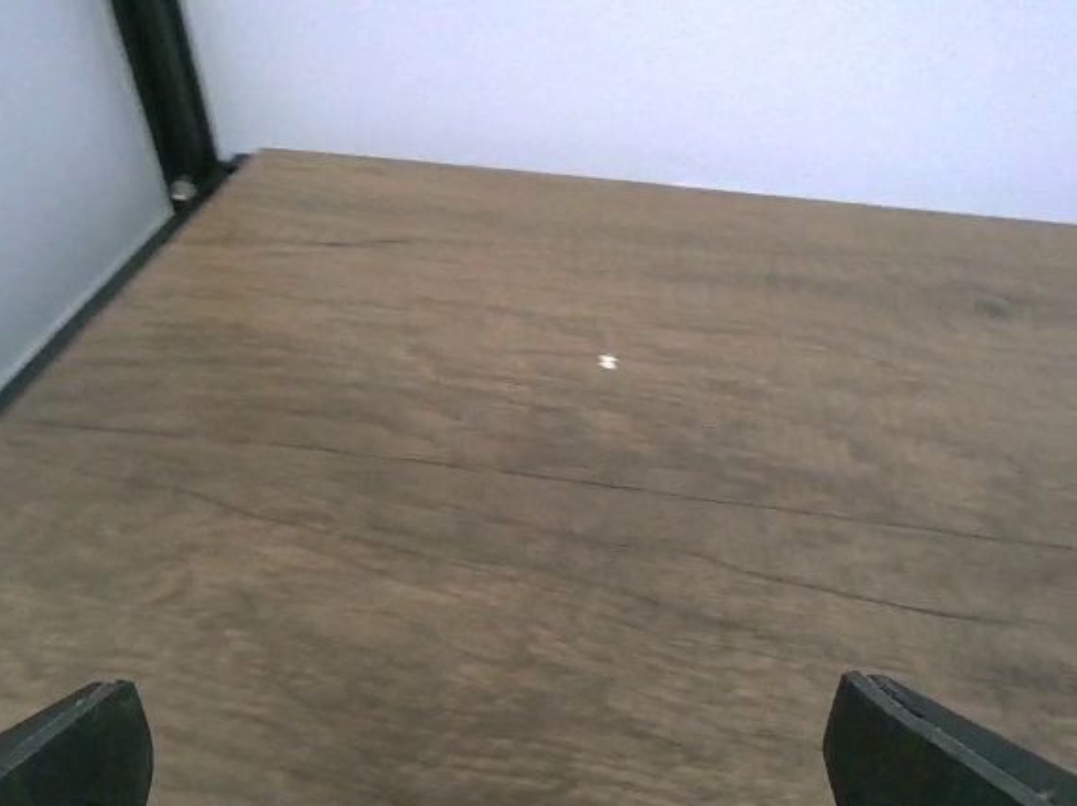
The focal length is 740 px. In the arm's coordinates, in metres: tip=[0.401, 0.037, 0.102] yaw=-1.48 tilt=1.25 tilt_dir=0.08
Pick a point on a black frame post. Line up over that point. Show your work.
Black frame post: pixel (166, 85)
Where the gripper would land: below the image
Offset right in the image ~ -0.177 m
Offset up in the image ~ 0.395 m
Image right, in the arm's axes = (cos(yaw), sin(yaw)) = (cos(-1.48), sin(-1.48)) = (0.091, -0.996)
Image up, in the arm's axes = (-sin(yaw), cos(yaw)) = (0.996, 0.091)
Move = offset right * image right + offset up * image up = -0.177 * (0.091, -0.996) + 0.395 * (0.996, 0.091) = (0.377, 0.212) m
Target = tip + move = (0.401, 0.037) + (0.377, 0.212) = (0.778, 0.249) m
Distance to move = sqrt(0.377**2 + 0.212**2) = 0.433 m
Lined up before the move (within 0.02 m)? 0.433 >= 0.02, so no
